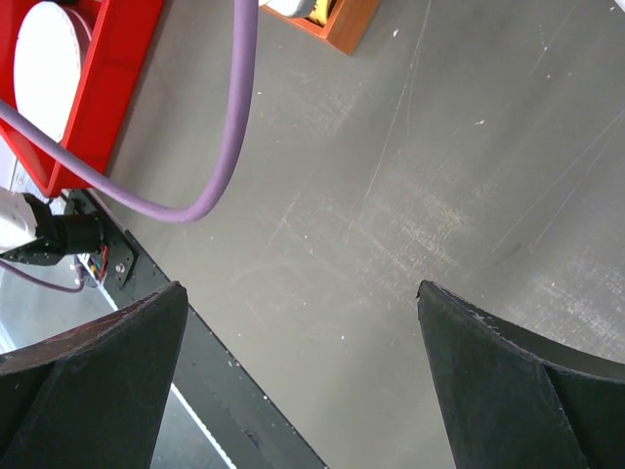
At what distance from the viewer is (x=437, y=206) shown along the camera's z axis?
33.5cm

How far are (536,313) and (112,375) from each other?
1.018 feet

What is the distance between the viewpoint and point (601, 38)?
26.7 centimetres

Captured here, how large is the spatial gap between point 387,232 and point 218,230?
8.71 inches

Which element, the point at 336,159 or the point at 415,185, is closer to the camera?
the point at 415,185

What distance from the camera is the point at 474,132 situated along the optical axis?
12.40 inches

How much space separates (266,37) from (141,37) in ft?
0.653

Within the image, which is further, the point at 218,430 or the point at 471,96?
the point at 218,430

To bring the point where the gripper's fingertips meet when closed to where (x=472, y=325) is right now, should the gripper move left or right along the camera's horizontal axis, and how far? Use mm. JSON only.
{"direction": "right", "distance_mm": 46}

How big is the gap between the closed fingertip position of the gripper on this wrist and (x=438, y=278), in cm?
22.3

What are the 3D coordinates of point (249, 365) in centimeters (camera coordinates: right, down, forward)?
(-7.7, 15.7, 47.0)

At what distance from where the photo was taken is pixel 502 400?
0.282 ft

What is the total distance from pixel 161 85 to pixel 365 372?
44.4 cm

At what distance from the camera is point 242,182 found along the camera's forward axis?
1.475ft

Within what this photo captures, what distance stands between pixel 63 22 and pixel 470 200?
0.599 meters

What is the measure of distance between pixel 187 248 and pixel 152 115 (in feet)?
0.626

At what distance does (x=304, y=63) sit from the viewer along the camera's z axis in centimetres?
39.5

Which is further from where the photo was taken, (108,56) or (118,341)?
(108,56)

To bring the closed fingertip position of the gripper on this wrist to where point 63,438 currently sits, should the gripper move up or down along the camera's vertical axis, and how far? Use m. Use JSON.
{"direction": "down", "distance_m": 0.019}

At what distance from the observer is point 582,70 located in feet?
0.898

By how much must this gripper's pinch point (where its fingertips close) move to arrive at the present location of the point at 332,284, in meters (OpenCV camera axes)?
(0.025, 0.029, 0.248)

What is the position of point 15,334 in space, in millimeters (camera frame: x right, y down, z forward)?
(-648, 211, 824)

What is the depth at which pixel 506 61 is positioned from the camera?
0.980 ft

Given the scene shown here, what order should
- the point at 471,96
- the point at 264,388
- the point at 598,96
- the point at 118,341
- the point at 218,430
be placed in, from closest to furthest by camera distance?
the point at 118,341, the point at 598,96, the point at 471,96, the point at 264,388, the point at 218,430

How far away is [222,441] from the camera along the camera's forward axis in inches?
19.65

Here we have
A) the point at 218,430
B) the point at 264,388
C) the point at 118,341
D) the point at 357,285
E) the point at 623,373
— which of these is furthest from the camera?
the point at 218,430

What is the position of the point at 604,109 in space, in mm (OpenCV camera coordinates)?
(208, -91, 269)
